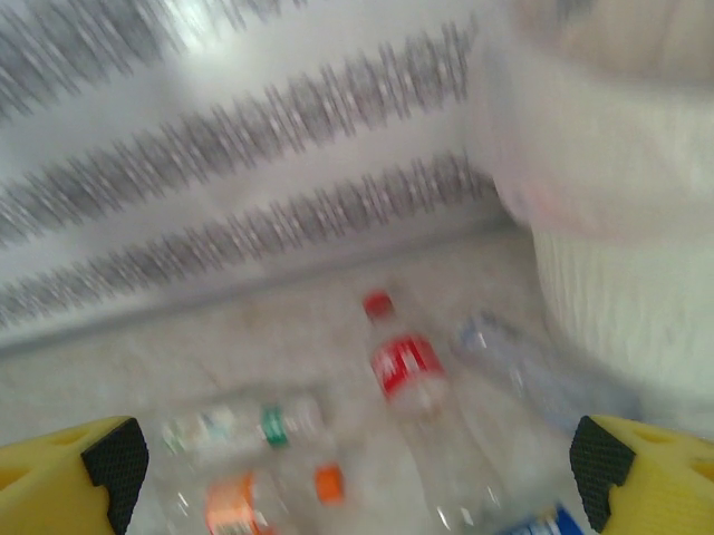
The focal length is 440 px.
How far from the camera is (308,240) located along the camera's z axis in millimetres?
582

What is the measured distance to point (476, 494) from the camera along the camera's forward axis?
0.36m

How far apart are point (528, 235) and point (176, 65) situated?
417 mm

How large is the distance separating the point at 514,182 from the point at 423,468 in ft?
0.89

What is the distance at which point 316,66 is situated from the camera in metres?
0.42

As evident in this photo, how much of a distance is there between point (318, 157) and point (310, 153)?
0.01 metres

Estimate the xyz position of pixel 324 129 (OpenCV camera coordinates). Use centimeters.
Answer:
(-3.5, -15.2, 46.7)

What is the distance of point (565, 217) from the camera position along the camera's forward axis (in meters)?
0.23

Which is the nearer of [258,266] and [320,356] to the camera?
[320,356]

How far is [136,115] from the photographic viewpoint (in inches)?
17.53

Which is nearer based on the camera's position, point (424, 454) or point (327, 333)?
point (424, 454)

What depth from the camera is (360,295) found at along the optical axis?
544mm

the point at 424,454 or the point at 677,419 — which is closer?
the point at 677,419

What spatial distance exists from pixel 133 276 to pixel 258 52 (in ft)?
1.23

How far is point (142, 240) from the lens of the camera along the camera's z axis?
0.57 meters

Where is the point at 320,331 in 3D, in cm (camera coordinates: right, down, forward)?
(-4.4, 7.1, 52.9)

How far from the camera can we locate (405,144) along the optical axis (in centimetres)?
48.4
